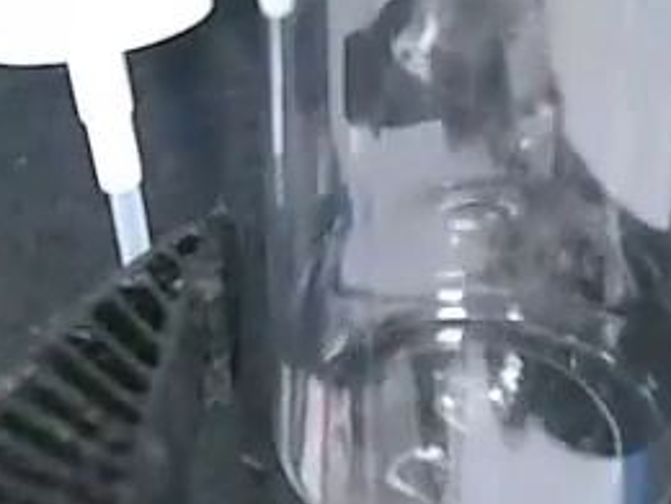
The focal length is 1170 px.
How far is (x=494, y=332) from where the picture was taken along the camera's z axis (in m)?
0.108

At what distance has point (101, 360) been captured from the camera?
10.7cm

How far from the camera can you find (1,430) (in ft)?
0.327

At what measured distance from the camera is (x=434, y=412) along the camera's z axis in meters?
0.109

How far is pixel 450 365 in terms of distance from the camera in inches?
4.28

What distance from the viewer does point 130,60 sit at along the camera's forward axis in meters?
0.126
